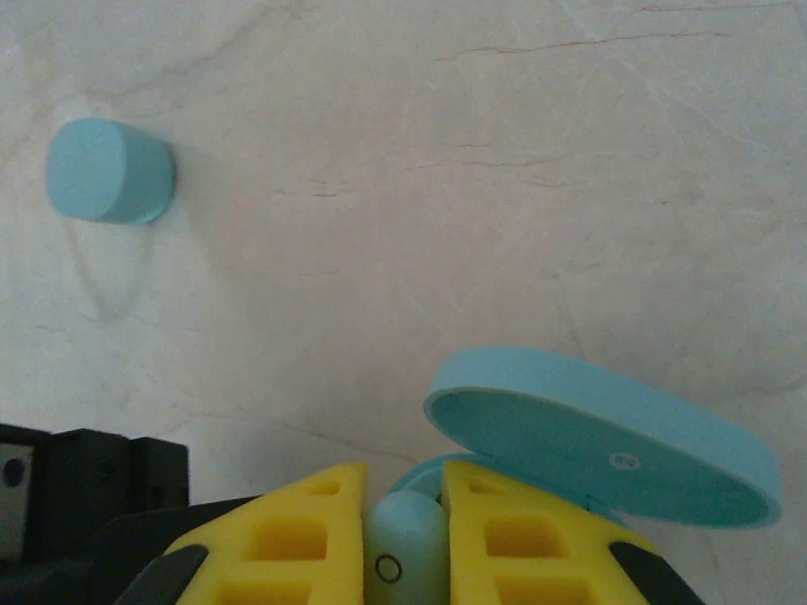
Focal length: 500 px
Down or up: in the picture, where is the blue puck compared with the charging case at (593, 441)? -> Up.
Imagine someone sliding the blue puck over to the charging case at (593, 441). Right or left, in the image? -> Right.
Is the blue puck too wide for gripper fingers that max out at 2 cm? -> Yes.
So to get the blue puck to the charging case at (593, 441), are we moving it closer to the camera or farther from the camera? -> Closer.
